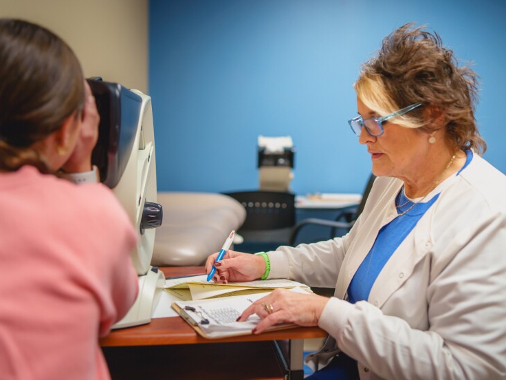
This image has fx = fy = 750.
the eyeglasses with blue frames depth value (m): 1.71
distance the clipboard near (227,310) to the ballpoint pen near (222,253) (m): 0.22
range the eyeglasses with blue frames near (377,122) to the silver necklace chain near (427,191) (m): 0.21
